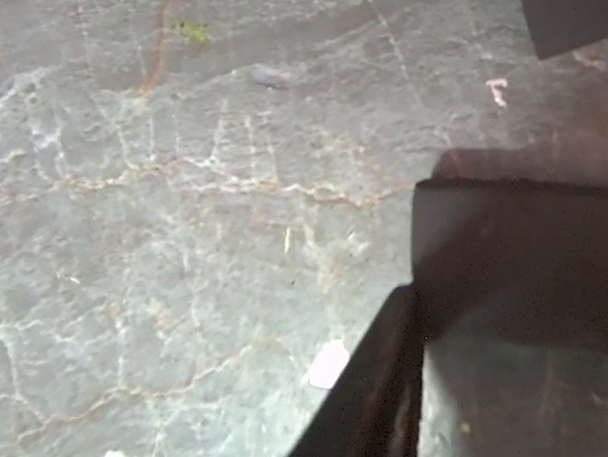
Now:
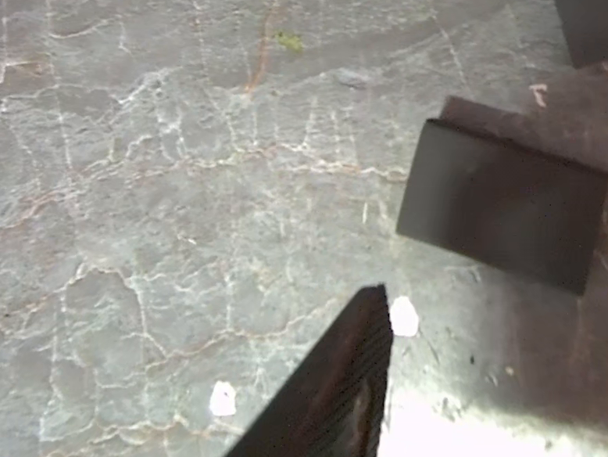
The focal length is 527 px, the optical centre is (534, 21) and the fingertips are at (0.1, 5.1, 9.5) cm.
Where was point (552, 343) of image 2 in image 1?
[517, 392]
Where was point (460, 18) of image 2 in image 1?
[401, 0]
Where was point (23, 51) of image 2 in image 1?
out of view
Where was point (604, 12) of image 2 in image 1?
out of view
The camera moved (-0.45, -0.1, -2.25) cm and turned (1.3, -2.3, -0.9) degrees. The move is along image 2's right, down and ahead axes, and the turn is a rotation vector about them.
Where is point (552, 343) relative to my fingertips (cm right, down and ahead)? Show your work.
Same point in image 1: (517, 392)
Lens distortion: small
Corrected for the turn = (517, 392) rotated by (-1.3, 2.3, 0.9) degrees = (532, 410)
Parallax in y = 410 - 343 = 67 px
Pixels from centre = 410 - 21 = 389 px
Depth = (focal length * move down - pixels from centre * move ahead) / parallax = (527 * (-0.1) - 389 * (-2.25)) / 67 = (-52.7 - (-875.25)) / 67 = 822.55 / 67 = 12.3 cm
Right of the camera ~ 0.4 cm
Down from the camera ~ 7.0 cm
Offset = (right, down, depth) - fingertips = (0.4, 7.0, 12.3) - (0.1, 5.1, 9.5) = (0.3, 1.9, 2.8) cm
If I closed now, would that point be between the fingertips? no
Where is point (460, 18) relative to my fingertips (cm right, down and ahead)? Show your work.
Same point in image 1: (401, 0)
Lens distortion: small
Corrected for the turn = (401, 0) rotated by (-1.3, 2.3, 0.9) degrees = (424, 10)
Parallax in x = 424 - 460 = -36 px
Pixels from centre = 424 - 534 = -110 px
Depth = (focal length * move right - pixels from centre * move ahead) / parallax = (527 * (-0.45) - (-110) * (-2.25)) / (-36) = (-237.15 - 247.5) / (-36) = -484.65 / (-36) = 13.5 cm
Right of the camera = (x - centre x) * depth / focal length = (460 - 534) * 13.5 / 527 = -1.9 cm
Down from the camera = (y - centre y) * depth / focal length = (18 - 21) * 13.5 / 527 = -0.1 cm
Offset = (right, down, depth) - fingertips = (-1.9, -0.1, 13.5) - (0.1, 5.1, 9.5) = (-2.0, -5.2, 4.0) cm
If I closed now, would that point be between the fingertips? no
